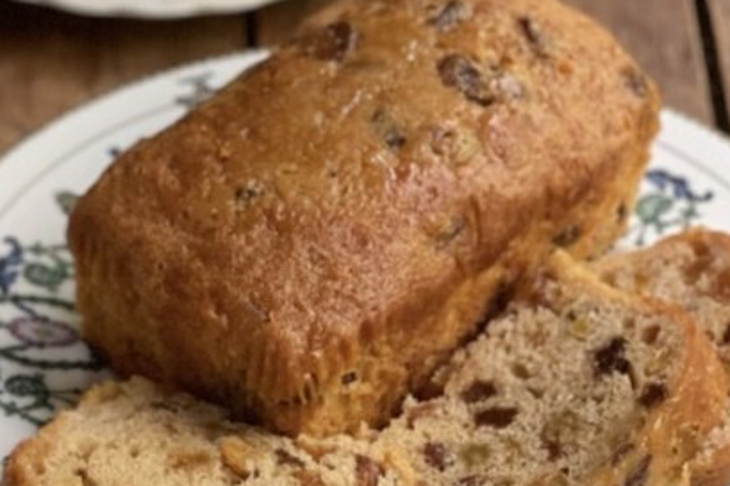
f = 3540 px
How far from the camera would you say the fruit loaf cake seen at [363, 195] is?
82.3 centimetres
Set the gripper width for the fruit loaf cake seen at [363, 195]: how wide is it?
8.2 centimetres
